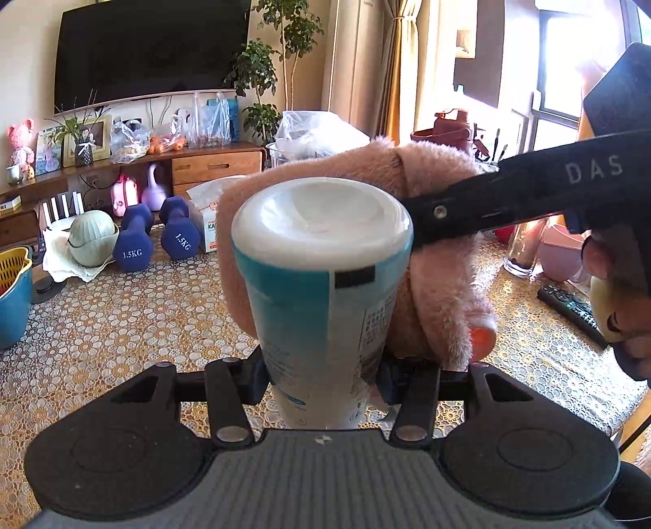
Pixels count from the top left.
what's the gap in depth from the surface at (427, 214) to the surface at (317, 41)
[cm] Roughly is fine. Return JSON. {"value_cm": 135}
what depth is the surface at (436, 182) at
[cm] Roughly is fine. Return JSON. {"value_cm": 11}
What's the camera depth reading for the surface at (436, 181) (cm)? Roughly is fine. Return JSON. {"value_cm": 11}
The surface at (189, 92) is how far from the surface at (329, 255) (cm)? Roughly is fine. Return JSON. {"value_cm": 187}
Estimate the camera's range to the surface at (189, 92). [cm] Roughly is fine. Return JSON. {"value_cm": 142}
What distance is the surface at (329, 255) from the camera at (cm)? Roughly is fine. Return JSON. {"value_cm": 6}
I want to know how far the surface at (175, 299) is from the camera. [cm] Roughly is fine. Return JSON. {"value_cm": 35}
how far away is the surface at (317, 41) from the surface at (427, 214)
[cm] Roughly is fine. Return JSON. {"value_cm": 191}
